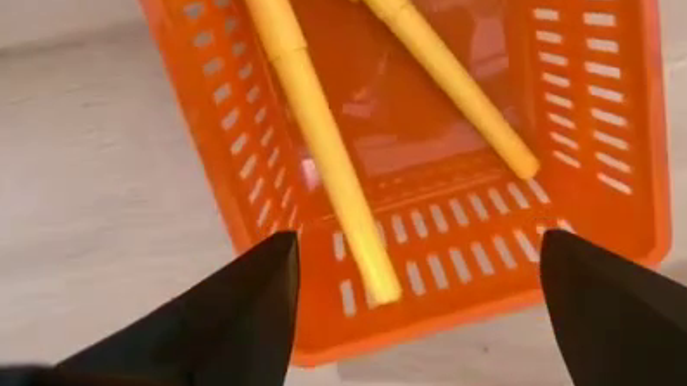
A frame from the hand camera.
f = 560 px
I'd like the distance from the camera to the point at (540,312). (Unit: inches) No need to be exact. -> 9 in
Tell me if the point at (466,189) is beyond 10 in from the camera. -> no
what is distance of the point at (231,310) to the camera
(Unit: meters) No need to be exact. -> 0.07 m
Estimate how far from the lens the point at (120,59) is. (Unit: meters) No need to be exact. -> 0.18 m
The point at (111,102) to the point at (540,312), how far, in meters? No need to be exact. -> 0.18 m
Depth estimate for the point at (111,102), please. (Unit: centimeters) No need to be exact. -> 19 cm
